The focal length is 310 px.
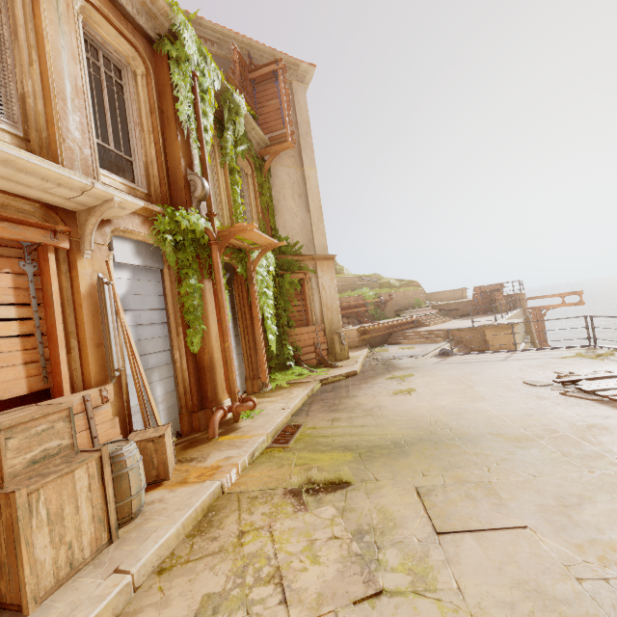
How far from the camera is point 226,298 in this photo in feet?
25.3

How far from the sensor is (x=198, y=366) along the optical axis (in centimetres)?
671

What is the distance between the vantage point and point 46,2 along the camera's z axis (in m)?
4.56

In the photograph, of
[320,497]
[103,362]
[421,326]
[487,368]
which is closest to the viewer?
[320,497]

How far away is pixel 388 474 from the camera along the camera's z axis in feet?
13.5

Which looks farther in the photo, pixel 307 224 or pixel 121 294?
pixel 307 224

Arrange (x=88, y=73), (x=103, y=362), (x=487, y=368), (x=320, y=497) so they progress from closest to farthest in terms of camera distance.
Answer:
(x=320, y=497)
(x=103, y=362)
(x=88, y=73)
(x=487, y=368)

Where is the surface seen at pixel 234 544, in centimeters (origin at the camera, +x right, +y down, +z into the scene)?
(-76, 244, 319)

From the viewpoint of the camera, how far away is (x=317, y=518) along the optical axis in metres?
3.40

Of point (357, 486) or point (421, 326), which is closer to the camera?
point (357, 486)

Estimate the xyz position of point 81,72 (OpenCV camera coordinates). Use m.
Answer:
(-3.64, -3.78, 4.95)

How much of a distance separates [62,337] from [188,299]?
2.46 metres

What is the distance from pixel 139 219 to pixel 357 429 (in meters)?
5.61

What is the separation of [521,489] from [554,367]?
6.21 m

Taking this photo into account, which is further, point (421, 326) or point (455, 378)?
point (421, 326)

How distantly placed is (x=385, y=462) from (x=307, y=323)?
854 cm

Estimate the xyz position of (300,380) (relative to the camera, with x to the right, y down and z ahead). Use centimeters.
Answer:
(-27, 236, 1013)

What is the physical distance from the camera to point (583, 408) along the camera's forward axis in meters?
5.34

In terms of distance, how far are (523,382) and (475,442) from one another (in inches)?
140

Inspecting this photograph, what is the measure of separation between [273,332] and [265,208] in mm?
4884

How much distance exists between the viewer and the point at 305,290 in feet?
41.5

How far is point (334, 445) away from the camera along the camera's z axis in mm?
5223

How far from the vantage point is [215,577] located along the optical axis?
2.79 metres
